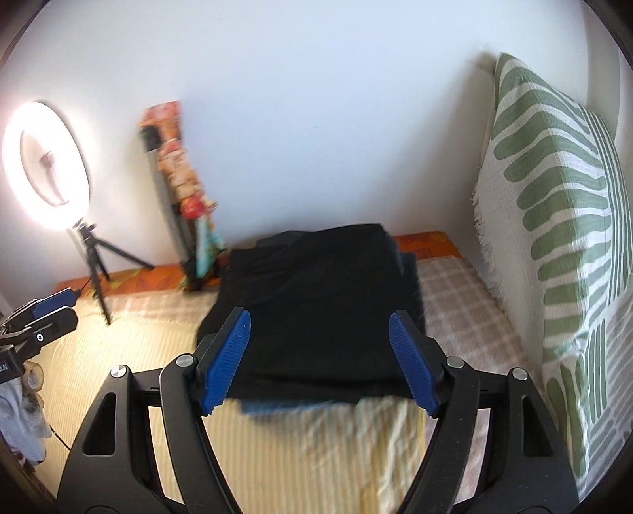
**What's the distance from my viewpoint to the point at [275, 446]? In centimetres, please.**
21.6 cm

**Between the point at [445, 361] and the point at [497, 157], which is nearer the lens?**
the point at [445, 361]

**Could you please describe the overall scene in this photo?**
A stack of folded dark fabric sits on a surface covered with yellowish striped and plaid cloth, against a pale wall. A lit ring light on a tripod and a colorful upright item stand to the left, and a patterned pillow leans on the right. Black gripper jaws with blue pads reach in from the bottom edge.

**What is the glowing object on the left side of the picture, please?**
A ring light on a tripod.

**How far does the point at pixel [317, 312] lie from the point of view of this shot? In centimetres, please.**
27.9 cm

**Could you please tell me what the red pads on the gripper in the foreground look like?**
The pads on the foreground gripper are actually blue, not red.

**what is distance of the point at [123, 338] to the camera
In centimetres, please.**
33.3 cm

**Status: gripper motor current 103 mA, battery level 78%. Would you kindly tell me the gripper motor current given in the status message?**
The gripper motor current is 103 mA.

